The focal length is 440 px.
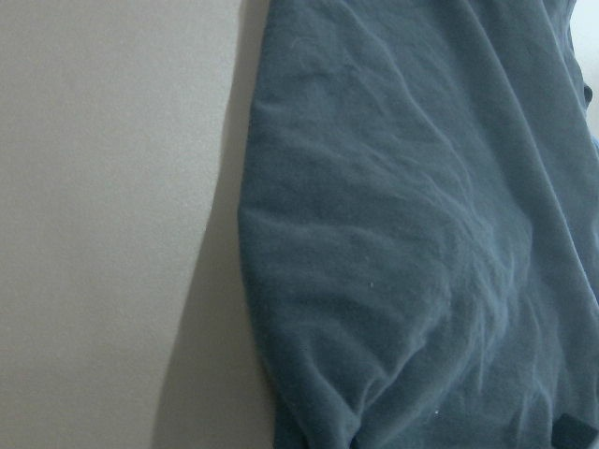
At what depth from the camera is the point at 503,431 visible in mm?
243

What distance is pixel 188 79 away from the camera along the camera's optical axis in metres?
0.17

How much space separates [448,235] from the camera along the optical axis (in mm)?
215

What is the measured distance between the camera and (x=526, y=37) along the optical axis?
0.30 meters

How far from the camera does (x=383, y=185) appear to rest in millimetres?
202

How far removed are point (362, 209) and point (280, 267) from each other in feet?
0.16

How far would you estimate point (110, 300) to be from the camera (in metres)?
0.14

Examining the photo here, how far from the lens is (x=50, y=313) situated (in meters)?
0.13

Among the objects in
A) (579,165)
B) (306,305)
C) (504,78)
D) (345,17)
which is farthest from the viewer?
(579,165)

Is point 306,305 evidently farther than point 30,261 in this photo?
Yes

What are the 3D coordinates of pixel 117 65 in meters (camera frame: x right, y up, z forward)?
(-0.066, 0.059, 0.157)

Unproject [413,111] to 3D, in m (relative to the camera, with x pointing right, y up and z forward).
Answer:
(0.060, 0.061, 0.231)

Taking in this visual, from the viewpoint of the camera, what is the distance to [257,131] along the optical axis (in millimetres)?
184

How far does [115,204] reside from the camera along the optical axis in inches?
5.82

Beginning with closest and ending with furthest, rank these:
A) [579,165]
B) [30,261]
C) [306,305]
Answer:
[30,261]
[306,305]
[579,165]

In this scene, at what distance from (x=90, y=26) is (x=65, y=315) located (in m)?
0.10

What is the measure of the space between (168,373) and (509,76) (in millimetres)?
292

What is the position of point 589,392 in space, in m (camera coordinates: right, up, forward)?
(0.195, -0.111, 0.291)

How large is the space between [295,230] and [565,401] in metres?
0.24

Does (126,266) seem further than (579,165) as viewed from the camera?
No

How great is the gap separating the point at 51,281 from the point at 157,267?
0.03m

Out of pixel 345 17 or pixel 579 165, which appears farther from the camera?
pixel 579 165

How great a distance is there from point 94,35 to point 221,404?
0.459 ft
